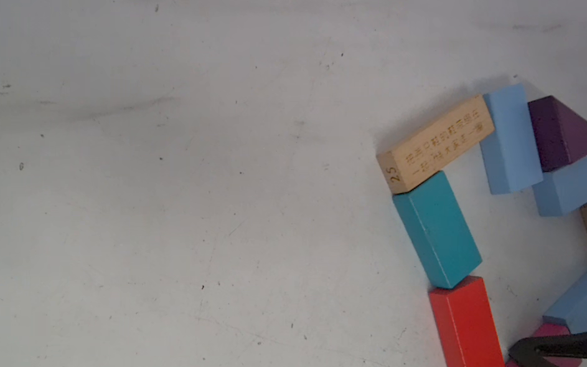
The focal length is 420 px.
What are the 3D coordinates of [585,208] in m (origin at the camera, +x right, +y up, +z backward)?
(0.195, -0.019, -0.342)

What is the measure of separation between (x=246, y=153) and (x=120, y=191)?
0.07m

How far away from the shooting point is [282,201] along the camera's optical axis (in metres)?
0.23

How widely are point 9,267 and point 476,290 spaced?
0.848 ft

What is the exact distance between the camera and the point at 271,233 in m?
0.23

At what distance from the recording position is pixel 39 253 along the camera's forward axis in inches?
6.75

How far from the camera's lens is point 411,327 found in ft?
0.89

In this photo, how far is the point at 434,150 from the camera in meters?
0.27

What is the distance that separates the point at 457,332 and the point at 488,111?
12.6 centimetres

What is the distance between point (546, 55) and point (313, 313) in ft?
0.78

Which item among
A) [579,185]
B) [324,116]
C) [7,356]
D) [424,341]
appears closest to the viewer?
[7,356]

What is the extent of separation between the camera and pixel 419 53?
0.29m

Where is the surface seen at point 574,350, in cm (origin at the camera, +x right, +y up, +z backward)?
(15.6, -9.1, -27.2)

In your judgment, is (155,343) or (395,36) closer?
(155,343)

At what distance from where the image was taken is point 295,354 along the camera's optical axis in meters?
0.23

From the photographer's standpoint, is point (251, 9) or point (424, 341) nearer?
point (251, 9)

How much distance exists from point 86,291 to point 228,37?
14.2 centimetres

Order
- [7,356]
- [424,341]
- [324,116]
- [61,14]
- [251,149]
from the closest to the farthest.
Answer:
[7,356] → [61,14] → [251,149] → [324,116] → [424,341]

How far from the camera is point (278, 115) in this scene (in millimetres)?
238

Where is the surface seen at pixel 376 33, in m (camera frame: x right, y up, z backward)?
(0.044, 0.081, -0.274)

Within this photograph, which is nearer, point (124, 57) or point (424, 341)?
point (124, 57)

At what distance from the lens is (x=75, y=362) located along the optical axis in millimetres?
174

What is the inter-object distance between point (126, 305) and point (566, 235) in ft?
1.00
